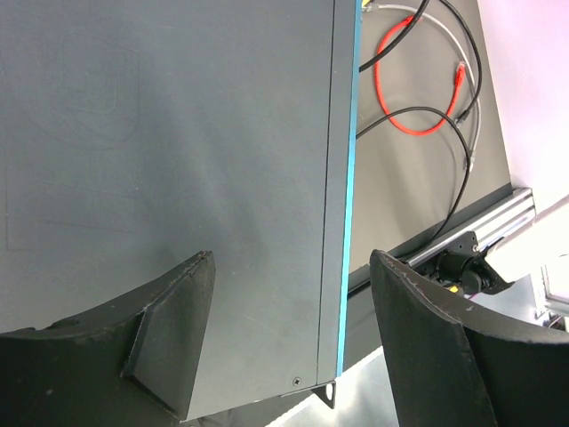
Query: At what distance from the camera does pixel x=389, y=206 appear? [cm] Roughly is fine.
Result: The depth is 62 cm.
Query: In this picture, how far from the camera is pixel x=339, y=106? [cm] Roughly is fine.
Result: The camera is 21 cm from pixel x=339, y=106.
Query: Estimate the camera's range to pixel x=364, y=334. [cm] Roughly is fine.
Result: Its depth is about 61 cm.
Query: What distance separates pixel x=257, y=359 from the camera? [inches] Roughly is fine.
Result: Looks like 8 in.
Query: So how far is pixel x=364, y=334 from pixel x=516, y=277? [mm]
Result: Around 258 mm.
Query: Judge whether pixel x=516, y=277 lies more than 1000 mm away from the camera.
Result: no
